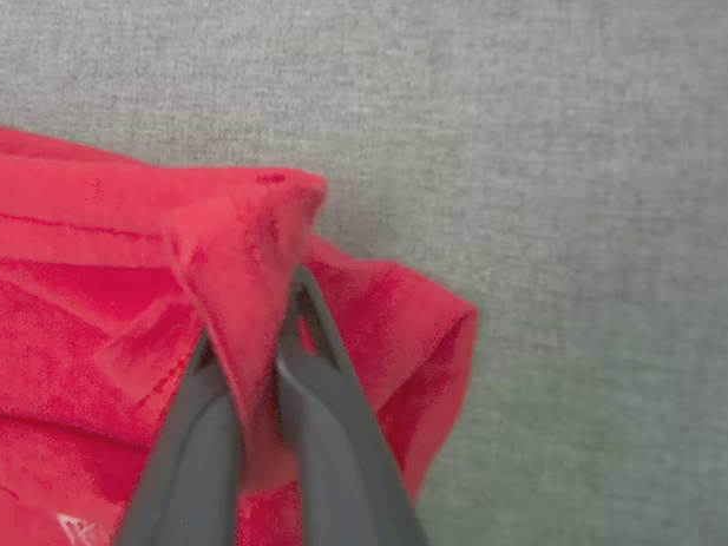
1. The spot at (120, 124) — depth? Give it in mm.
152 mm
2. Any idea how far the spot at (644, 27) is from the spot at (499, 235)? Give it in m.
0.057 m
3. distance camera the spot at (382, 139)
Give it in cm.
14.3 cm
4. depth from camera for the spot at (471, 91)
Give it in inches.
5.6 in
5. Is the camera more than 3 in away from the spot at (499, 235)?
yes
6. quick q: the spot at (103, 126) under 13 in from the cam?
yes
